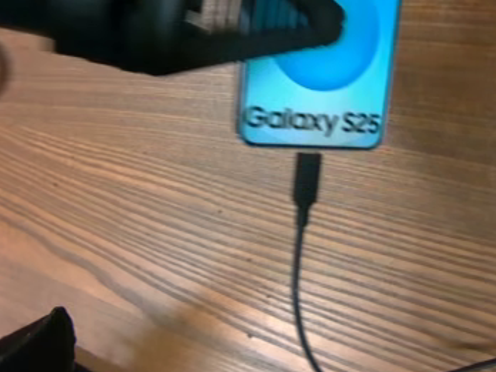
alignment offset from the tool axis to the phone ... right 0.006 m, then up 0.021 m
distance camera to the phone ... 0.193 m
